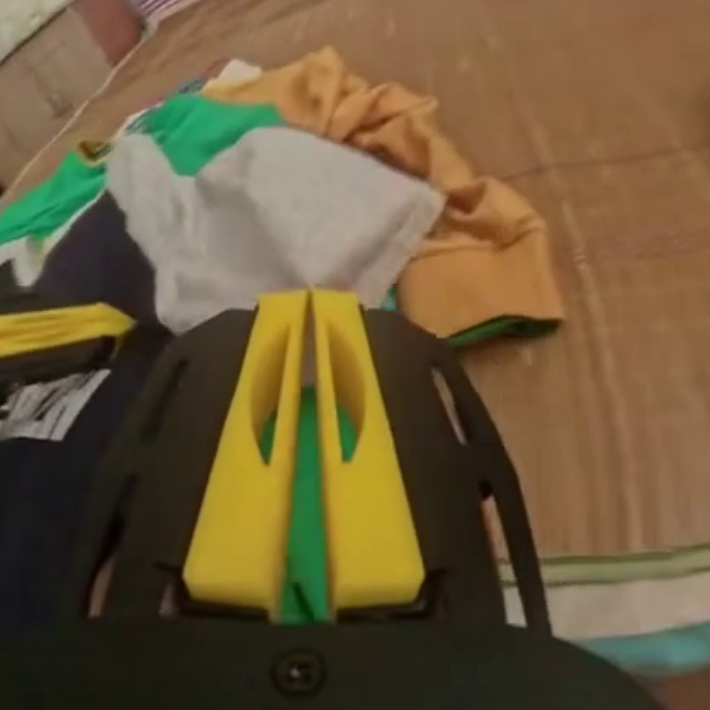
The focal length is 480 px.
Does pixel column 574, row 216 appear closer to the camera than pixel column 162, row 78 in this picture?
[A] Yes
[B] No
A
Does pixel column 614, row 225 appear closer to the camera than pixel column 695, row 65 in this picture?
[A] No
[B] Yes
B
Does pixel column 683, row 464 appear closer to the camera than pixel column 476, row 294 in this picture?
[A] No
[B] Yes
B
